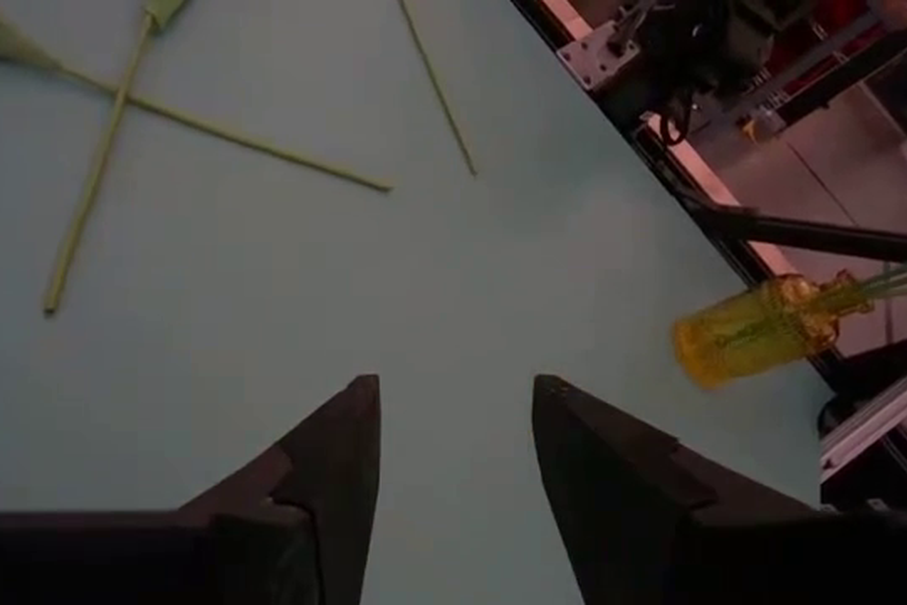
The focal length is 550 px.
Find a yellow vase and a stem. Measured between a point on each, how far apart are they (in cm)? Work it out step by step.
Yellow vase: at (770, 326), depth ≈ 41.4 cm
Stem: at (73, 237), depth ≈ 24.5 cm
Offset in the image plane ≈ 43.2 cm
Depth offset = 41.4 - 24.5 = 16.9 cm
Straight-line distance = sqrt(offset in the image plane^2 + depth offset^2) = sqrt(43.2^2 + 16.9^2) = 46.4 cm
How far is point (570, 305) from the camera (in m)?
0.41
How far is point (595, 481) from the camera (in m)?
0.08
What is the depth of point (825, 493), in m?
0.62
